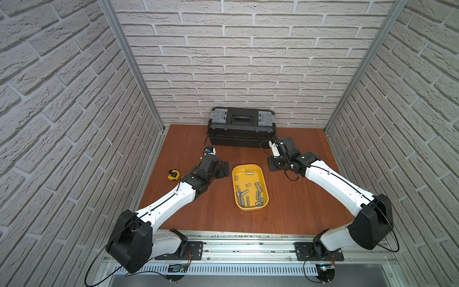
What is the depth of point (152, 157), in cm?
113.2
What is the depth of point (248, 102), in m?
1.11
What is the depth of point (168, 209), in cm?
47.9
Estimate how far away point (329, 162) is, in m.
1.06
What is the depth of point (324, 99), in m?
1.09
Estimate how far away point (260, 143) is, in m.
0.71
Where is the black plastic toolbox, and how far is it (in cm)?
(230, 127), 100.5 cm
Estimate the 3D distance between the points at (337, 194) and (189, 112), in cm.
98.0
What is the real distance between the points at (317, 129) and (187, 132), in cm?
92.9
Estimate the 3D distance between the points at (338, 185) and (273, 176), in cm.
51.5
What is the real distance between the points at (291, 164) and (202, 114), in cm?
77.0
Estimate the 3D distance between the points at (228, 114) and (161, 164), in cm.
50.9
